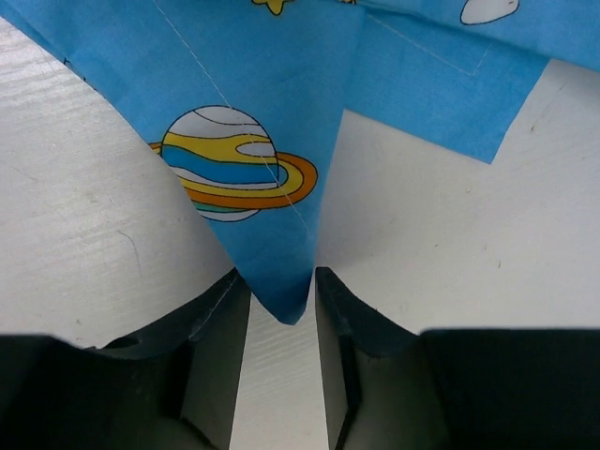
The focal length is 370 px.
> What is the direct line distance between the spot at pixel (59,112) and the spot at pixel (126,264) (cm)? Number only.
5.5
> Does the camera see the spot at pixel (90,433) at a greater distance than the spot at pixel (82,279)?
No
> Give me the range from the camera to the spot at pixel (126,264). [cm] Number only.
13.3
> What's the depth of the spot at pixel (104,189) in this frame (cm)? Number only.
11.9
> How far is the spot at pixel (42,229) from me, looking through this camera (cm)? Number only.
12.0
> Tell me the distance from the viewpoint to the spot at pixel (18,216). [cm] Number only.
11.6
